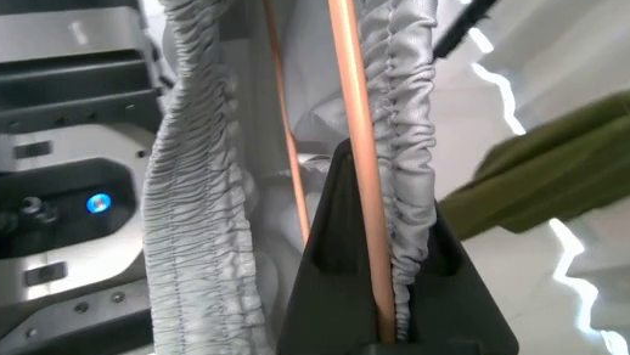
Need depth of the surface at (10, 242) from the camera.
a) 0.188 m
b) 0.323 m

b) 0.323 m

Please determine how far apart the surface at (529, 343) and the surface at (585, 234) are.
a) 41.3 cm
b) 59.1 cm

a) 41.3 cm

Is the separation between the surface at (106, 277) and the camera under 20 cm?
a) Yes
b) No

b) No

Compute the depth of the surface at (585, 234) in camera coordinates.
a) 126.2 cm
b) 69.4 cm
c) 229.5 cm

a) 126.2 cm

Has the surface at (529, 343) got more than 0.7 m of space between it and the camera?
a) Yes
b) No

a) Yes

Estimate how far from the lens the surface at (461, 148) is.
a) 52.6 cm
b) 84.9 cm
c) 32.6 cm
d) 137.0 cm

d) 137.0 cm

